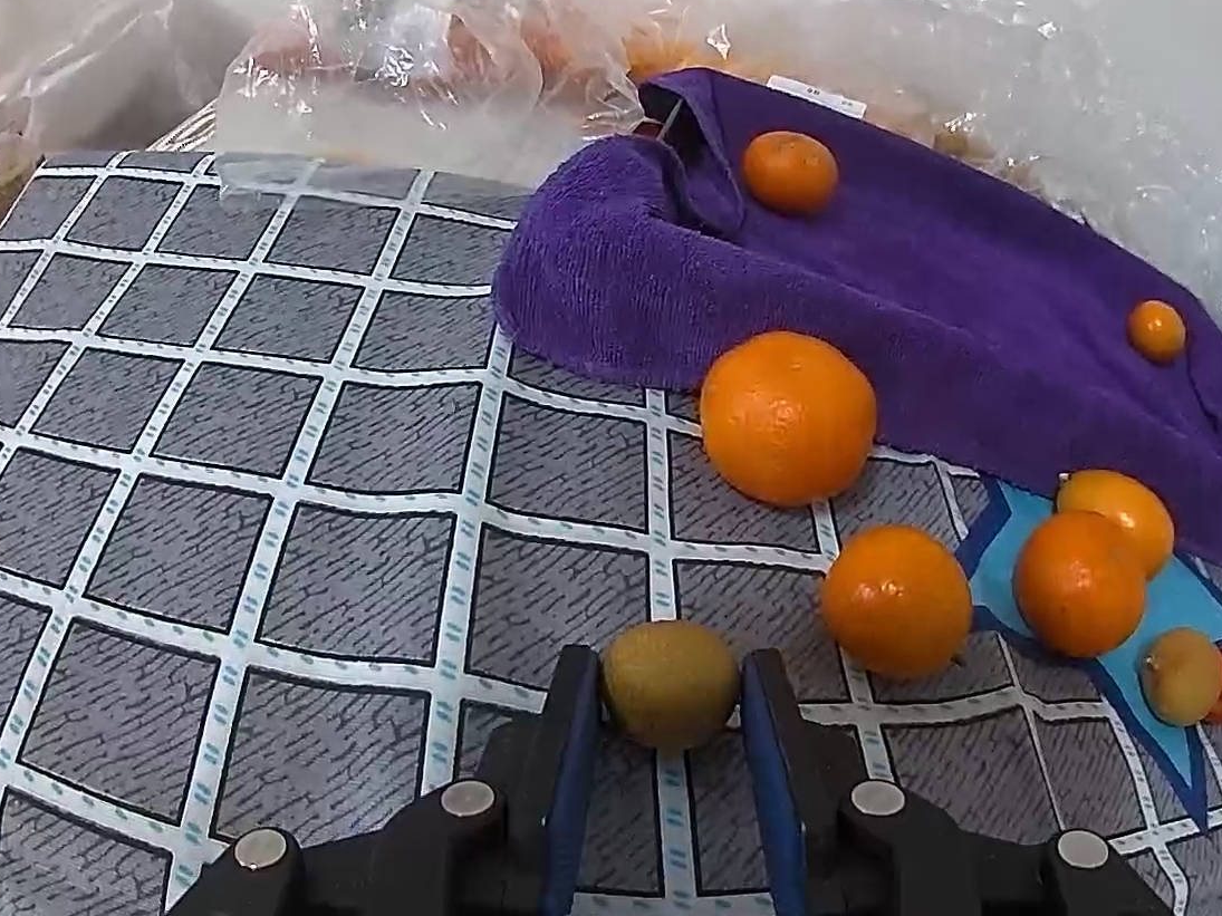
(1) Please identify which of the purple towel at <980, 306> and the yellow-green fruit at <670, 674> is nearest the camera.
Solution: The yellow-green fruit
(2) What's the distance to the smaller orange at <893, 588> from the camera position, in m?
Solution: 0.129 metres
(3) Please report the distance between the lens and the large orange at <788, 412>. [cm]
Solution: 14.6 centimetres
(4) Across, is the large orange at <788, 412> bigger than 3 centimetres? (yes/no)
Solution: Yes
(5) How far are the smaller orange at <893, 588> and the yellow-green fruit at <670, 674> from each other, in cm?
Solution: 4.9 centimetres
